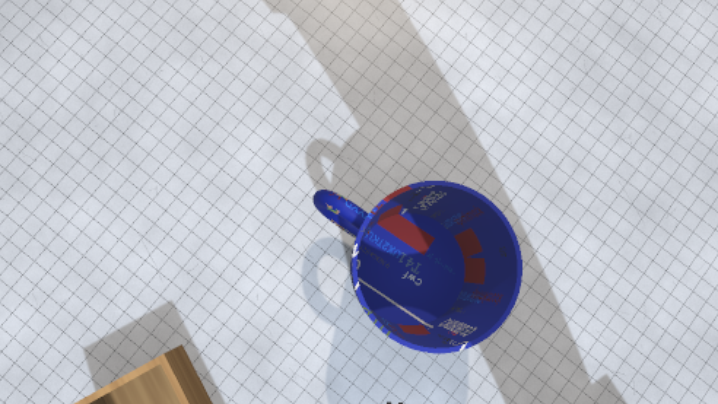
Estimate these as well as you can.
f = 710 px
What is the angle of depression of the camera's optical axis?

~82 deg.

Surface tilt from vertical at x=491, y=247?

~3 deg.

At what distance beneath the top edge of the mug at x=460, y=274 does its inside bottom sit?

~10.0 cm.

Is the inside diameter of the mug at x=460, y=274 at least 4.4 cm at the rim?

Yes.

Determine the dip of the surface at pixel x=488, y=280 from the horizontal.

~87 deg.

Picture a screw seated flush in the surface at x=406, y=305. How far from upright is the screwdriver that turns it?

~0 deg.

